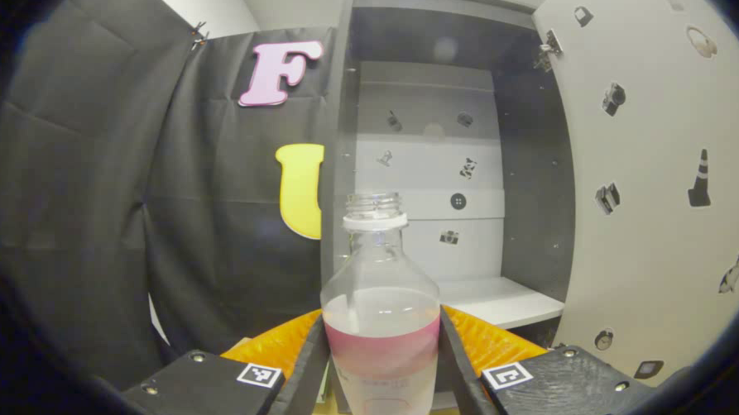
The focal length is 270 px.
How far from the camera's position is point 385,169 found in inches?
24.91

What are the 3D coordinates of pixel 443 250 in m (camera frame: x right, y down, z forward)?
(0.178, 0.121, 0.622)

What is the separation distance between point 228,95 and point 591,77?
1.07 meters

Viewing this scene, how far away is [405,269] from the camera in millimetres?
121

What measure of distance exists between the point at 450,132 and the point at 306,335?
640mm

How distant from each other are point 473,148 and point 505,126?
0.355 ft

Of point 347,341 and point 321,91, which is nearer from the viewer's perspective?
point 347,341

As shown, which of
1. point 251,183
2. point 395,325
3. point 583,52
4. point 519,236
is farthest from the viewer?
point 251,183

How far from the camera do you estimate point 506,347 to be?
0.09 m

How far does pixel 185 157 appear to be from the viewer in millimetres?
766

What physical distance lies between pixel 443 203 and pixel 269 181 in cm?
53.2

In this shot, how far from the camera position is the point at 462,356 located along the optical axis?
0.09m

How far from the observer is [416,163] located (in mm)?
632

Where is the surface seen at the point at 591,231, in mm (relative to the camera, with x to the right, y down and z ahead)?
(321, 53, 287)

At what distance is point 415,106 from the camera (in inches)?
25.18

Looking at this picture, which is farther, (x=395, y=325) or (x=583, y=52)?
(x=583, y=52)

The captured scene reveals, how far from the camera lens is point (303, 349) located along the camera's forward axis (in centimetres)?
9.9

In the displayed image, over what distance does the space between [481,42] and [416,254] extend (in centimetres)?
59.9

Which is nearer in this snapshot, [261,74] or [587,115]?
[587,115]

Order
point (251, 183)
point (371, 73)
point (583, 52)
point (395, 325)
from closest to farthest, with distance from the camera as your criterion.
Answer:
point (395, 325), point (583, 52), point (371, 73), point (251, 183)

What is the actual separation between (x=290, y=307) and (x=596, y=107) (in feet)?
3.08

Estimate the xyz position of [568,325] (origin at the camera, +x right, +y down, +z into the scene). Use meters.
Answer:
(0.314, 0.234, 0.301)

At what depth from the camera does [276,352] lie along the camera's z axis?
94mm
